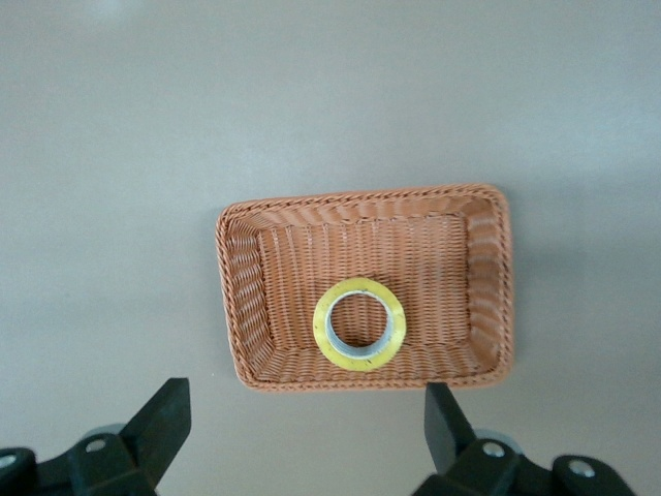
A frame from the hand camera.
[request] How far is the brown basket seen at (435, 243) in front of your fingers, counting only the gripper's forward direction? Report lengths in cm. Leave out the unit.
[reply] 36.3
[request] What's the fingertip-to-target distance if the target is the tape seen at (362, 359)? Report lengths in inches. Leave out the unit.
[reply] 13.2
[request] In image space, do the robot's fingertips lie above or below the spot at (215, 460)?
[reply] Above
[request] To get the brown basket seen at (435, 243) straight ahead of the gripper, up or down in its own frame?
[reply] up
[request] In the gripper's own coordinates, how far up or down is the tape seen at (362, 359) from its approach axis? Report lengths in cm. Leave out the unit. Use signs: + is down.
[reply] 9.6
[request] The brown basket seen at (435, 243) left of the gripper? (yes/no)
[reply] No
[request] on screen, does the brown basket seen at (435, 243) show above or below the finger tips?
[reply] Above
